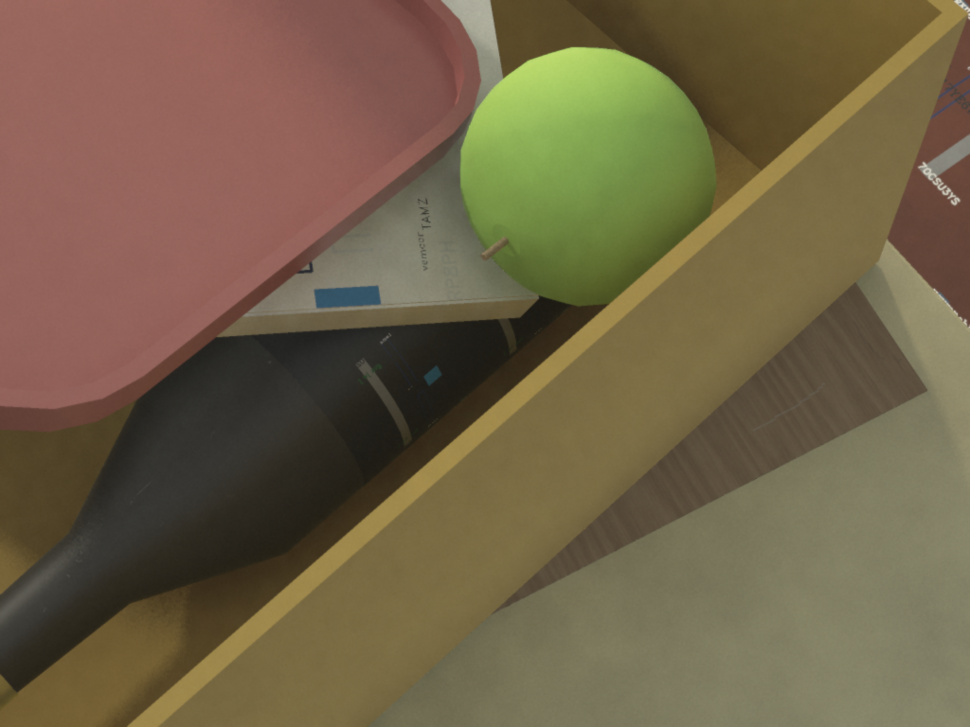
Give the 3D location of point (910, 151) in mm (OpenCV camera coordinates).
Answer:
(145, -72, 679)

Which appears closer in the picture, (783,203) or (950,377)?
(783,203)

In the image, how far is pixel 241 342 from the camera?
0.674m

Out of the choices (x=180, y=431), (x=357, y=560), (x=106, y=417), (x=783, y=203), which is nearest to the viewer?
(x=357, y=560)

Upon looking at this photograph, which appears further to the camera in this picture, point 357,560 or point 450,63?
point 450,63

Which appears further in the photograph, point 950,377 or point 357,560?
point 950,377

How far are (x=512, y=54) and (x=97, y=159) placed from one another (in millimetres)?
243

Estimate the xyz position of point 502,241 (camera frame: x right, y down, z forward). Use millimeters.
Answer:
(5, -38, 619)

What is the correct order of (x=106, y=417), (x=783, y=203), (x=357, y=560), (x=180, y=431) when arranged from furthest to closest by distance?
(x=106, y=417) → (x=180, y=431) → (x=783, y=203) → (x=357, y=560)

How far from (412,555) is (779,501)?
0.629 feet

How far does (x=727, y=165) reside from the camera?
0.779 meters

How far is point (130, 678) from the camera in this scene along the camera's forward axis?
0.702 m

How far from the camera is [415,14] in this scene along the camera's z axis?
0.678m

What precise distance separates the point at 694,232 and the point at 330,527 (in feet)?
0.685

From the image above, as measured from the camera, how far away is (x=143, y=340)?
1.879ft

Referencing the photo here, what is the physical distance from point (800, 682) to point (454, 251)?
0.644ft

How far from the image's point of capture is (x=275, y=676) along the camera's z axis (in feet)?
1.875

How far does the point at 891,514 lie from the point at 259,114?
27.3 centimetres

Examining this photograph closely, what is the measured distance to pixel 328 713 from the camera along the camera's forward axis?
2.113ft

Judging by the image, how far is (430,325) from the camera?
0.678 meters

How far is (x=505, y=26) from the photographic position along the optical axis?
806mm

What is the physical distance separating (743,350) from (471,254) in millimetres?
110

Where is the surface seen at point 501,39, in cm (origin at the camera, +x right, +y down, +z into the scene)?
(0.7, -13.1, 80.4)
